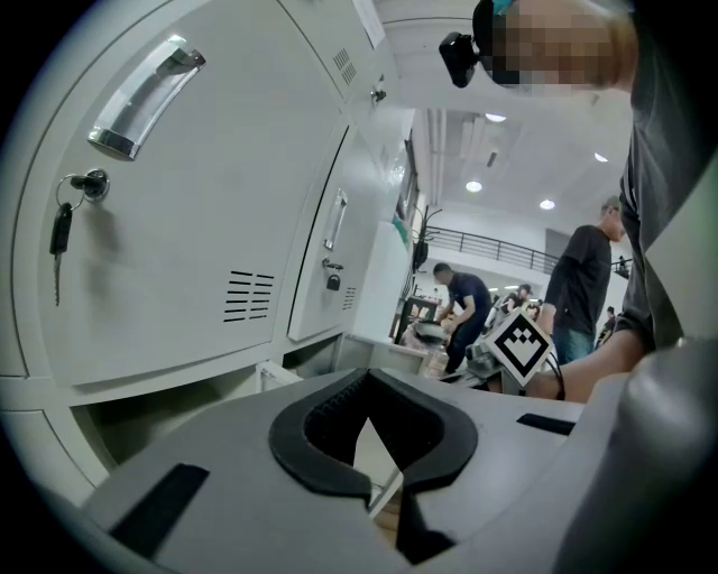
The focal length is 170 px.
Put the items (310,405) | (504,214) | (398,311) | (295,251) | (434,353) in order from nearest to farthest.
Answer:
(310,405) → (295,251) → (434,353) → (398,311) → (504,214)

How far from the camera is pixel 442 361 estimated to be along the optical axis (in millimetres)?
1227

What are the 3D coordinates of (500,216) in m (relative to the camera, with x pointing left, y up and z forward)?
(-4.879, 2.480, 4.816)

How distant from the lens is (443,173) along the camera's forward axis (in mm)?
4434

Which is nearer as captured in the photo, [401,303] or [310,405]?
[310,405]

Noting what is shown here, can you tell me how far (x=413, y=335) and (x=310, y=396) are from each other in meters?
1.64

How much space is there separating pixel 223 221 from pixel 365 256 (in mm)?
387

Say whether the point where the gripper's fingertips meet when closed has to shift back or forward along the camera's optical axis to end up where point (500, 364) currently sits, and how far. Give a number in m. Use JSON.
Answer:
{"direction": "forward", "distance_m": 0.032}

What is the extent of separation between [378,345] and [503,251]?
6676 mm

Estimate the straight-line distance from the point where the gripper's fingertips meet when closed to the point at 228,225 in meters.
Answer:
0.18

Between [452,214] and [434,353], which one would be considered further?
[452,214]

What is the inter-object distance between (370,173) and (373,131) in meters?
0.11

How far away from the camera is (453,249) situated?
5.52 m

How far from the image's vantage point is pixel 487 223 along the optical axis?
5.00m

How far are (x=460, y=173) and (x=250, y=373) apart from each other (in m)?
6.16

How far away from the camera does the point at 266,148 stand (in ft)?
0.47

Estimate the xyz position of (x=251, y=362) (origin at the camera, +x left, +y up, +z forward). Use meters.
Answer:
(0.158, -0.108, 0.203)

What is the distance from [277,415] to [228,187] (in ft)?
0.62

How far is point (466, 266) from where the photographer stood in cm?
536.5

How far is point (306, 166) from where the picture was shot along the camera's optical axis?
21.0 centimetres

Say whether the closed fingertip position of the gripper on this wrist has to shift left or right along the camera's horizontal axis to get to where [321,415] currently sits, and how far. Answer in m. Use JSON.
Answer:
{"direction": "left", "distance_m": 0.027}

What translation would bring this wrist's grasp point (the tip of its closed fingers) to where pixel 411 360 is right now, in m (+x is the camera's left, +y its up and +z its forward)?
(-0.131, -0.163, 0.354)

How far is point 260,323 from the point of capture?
210 mm

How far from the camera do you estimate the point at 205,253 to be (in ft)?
0.40

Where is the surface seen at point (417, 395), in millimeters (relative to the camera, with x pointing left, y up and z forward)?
(-26, -53, 72)

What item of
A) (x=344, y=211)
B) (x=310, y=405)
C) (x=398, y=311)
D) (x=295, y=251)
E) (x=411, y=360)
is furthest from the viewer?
(x=398, y=311)

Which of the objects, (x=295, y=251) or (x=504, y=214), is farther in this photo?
(x=504, y=214)
